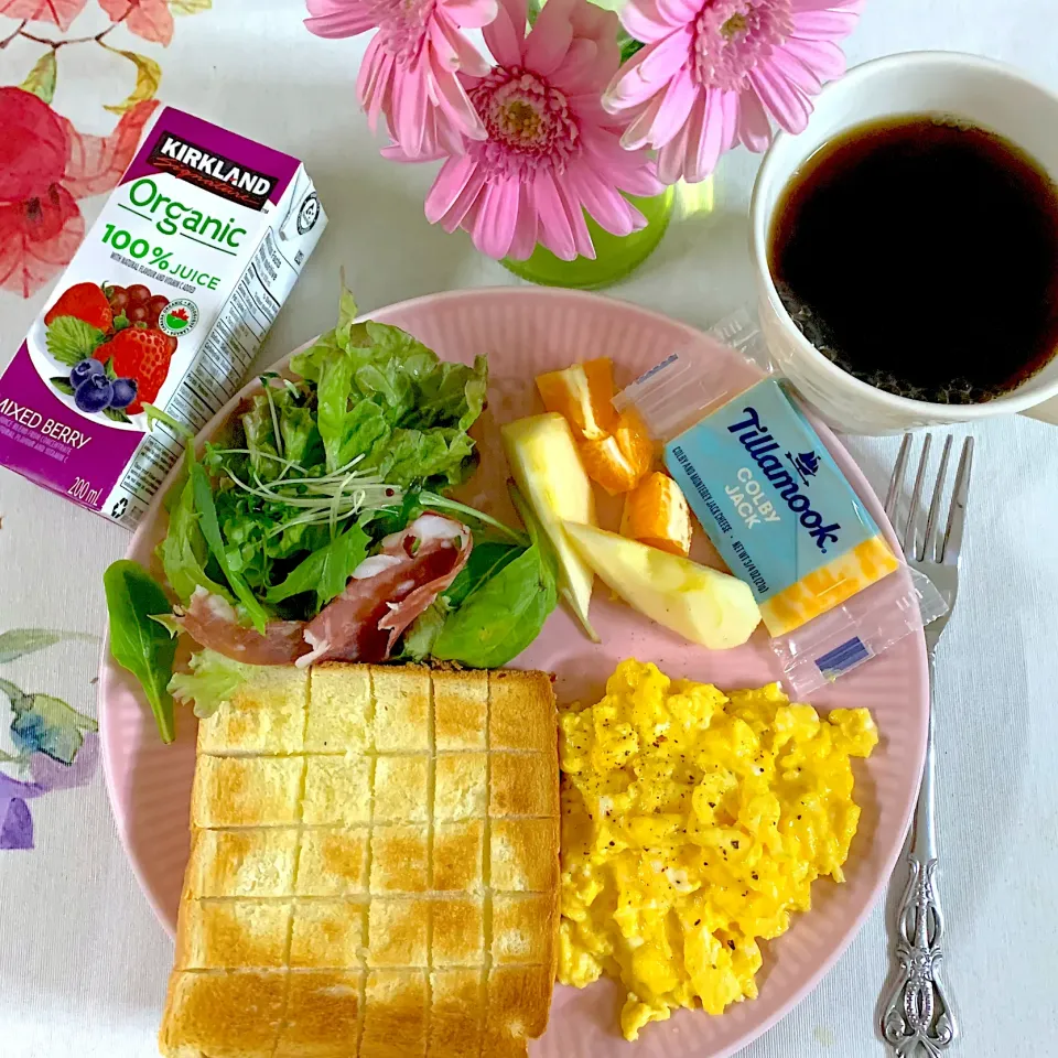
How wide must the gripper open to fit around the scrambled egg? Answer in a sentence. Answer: The width of the scrambled egg is 8.6 cm.
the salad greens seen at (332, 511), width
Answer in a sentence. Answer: Measured across, the salad greens seen at (332, 511) comes to 12.1 cm.
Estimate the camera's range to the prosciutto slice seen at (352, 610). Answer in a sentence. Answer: Seen from the camera, the prosciutto slice seen at (352, 610) lies at a depth of 45.5 cm.
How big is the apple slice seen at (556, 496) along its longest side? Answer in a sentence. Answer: Physically, the apple slice seen at (556, 496) is about 7.1 cm in length.
